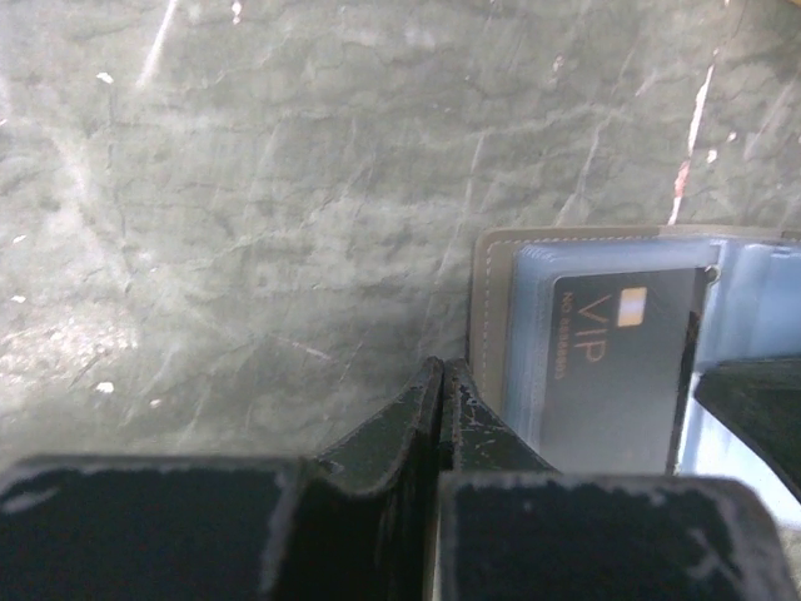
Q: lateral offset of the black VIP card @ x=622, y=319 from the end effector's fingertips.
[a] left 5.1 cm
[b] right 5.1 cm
b
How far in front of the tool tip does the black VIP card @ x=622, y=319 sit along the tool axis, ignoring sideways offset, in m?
0.015 m.
